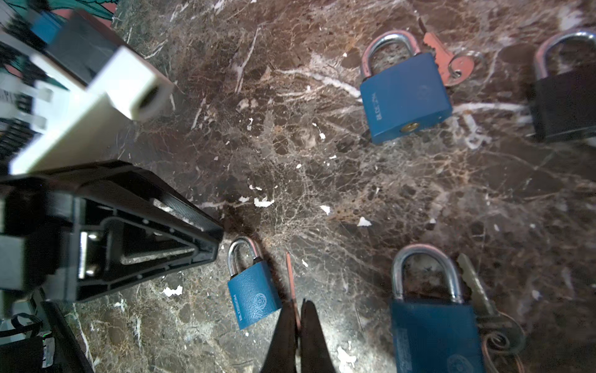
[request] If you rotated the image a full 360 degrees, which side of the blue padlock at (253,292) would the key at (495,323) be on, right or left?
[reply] right
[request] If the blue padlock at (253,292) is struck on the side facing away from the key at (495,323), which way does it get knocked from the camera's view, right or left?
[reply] right
